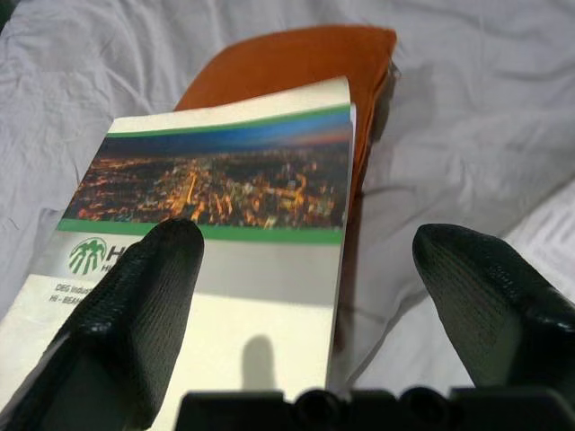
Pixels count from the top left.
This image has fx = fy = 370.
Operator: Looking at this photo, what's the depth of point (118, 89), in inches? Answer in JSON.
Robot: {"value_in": 24.5}
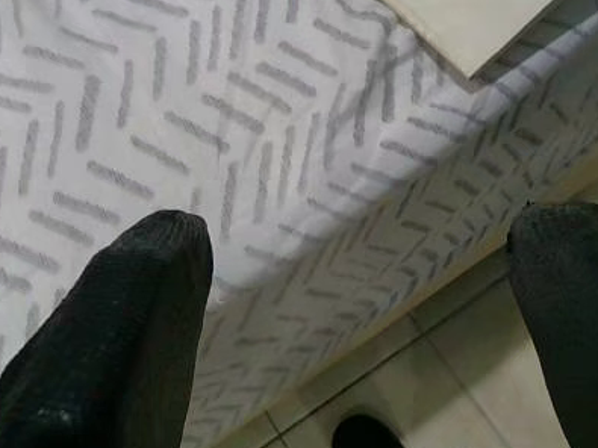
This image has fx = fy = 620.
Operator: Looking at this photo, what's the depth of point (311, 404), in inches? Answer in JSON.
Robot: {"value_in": 27.1}
